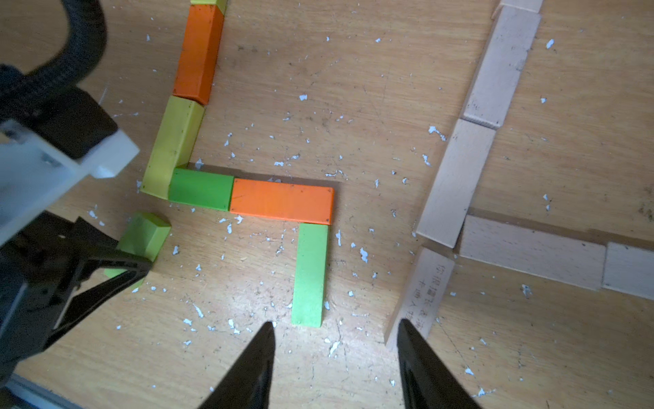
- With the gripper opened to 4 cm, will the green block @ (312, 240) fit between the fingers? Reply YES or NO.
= YES
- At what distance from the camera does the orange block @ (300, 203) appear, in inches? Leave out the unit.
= 7.5
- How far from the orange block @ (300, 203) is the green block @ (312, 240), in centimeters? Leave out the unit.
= 3.0
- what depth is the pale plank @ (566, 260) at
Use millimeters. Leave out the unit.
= 158
